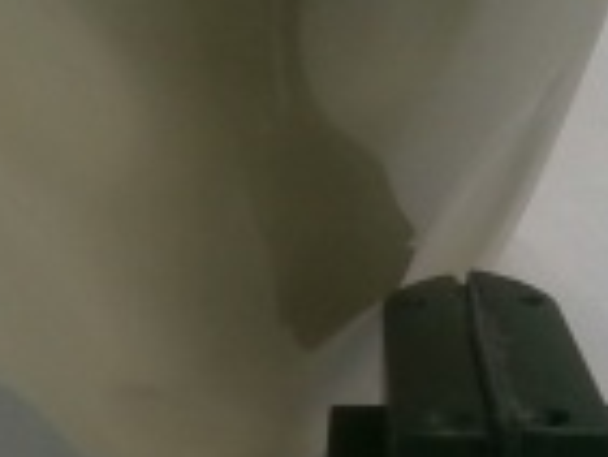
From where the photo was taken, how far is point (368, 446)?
0.085 meters

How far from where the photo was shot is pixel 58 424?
131 millimetres

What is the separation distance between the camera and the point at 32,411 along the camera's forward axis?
0.451ft

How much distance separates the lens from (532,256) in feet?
0.530

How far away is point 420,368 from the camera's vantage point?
87 millimetres

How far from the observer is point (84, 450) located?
0.131 metres

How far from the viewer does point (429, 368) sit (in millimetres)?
87

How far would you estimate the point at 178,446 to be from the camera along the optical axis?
9.9 cm

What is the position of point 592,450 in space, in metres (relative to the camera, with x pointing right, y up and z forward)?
(0.024, -0.018, 0.074)

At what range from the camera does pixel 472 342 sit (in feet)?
0.301
